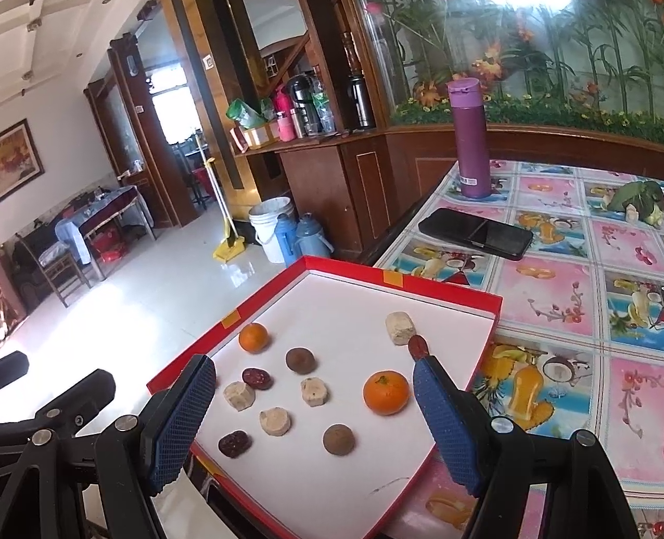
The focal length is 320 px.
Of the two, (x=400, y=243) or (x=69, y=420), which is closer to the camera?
(x=69, y=420)

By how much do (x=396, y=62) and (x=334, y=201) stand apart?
2.720 feet

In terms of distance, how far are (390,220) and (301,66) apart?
1.208m

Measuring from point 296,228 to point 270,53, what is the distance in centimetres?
461.6

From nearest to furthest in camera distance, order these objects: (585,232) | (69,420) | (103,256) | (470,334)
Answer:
(69,420)
(470,334)
(585,232)
(103,256)

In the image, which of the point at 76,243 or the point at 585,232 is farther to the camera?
the point at 76,243

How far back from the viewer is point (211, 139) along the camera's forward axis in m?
2.141

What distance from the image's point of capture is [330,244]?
179.1cm

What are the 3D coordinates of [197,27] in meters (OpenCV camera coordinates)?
(-0.868, -1.641, 1.552)

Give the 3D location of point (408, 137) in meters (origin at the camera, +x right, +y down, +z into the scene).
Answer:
(0.373, -0.632, 1.422)

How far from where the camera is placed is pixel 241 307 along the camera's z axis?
14.36 inches

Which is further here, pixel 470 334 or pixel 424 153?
pixel 424 153

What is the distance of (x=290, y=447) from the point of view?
8.73 inches

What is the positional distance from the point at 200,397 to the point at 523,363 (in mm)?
274

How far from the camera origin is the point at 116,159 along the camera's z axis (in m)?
3.869

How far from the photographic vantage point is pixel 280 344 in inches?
12.95

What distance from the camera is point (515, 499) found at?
0.049 m

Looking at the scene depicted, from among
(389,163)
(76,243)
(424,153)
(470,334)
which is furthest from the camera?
(76,243)

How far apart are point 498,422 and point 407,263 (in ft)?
1.173

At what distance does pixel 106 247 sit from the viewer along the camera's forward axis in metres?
3.257

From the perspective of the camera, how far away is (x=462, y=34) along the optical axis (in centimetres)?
103.8

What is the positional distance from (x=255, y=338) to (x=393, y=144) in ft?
4.664

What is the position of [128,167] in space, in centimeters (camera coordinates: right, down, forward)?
(-301.0, -155.6, 389.6)
